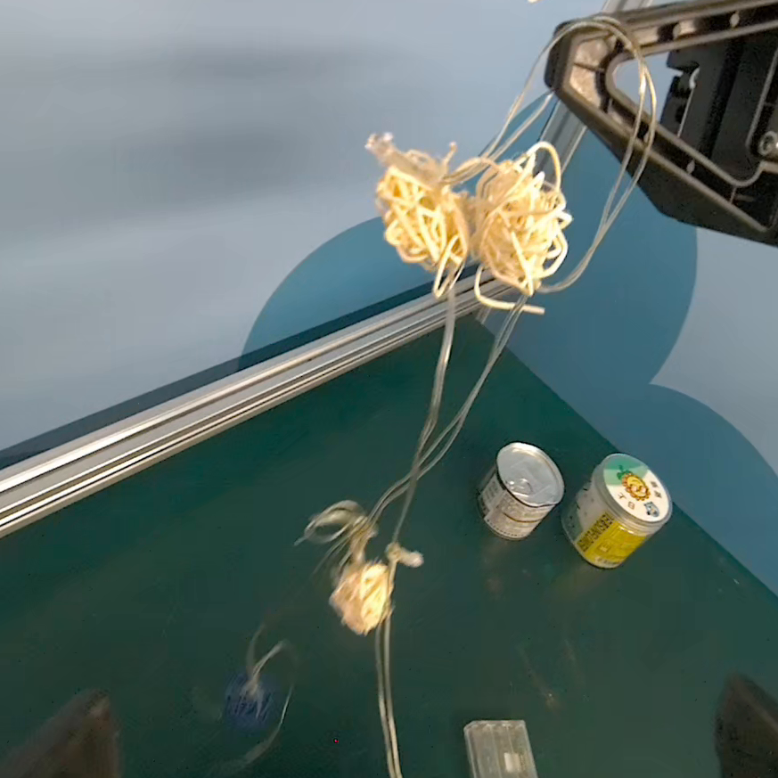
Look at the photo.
is the silver can located at x=522, y=489 more than 7 inches across
Answer yes or no.
no
To be horizontally centred in the wrist-camera photo, does the silver can located at x=522, y=489 need to move right or left?
left
Must the yellow can located at x=623, y=503 go left or right to be in the horizontal centre of the picture?
left
